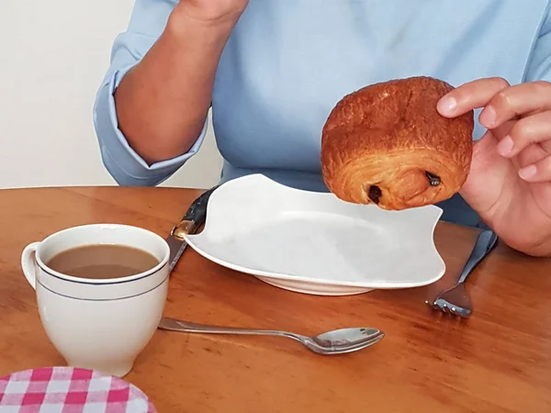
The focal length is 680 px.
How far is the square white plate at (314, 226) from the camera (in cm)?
81.3
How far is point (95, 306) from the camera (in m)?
0.52
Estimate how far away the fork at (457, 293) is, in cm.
70.7
